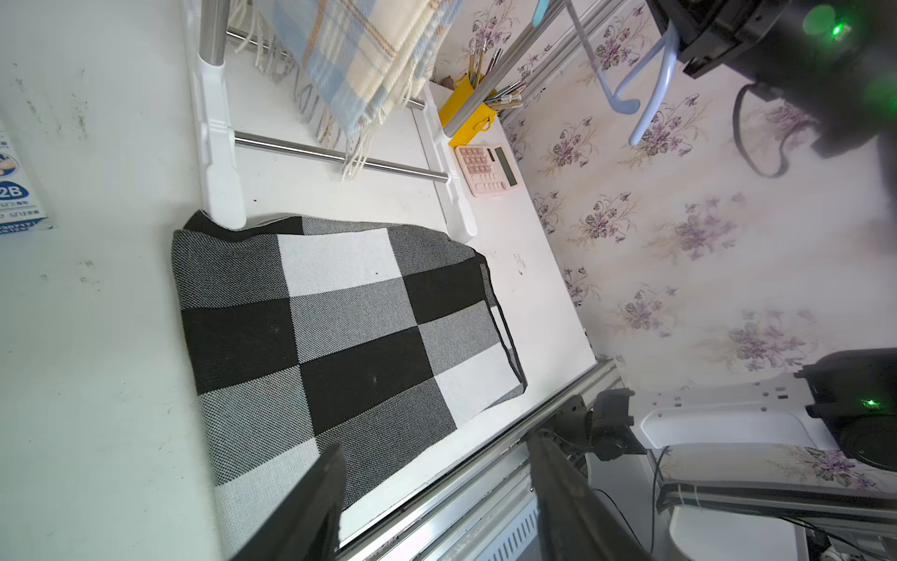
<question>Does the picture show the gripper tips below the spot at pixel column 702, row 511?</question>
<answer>Nope.</answer>
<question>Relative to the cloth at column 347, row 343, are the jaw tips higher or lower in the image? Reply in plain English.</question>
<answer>The jaw tips are lower in the image.</answer>
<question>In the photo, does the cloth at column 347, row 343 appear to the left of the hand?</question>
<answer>yep</answer>
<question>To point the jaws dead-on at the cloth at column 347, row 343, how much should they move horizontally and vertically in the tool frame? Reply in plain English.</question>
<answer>You'd move 119 mm to the left and 158 mm down.</answer>
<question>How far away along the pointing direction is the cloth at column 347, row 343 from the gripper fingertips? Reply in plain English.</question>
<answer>It's 251 mm.</answer>
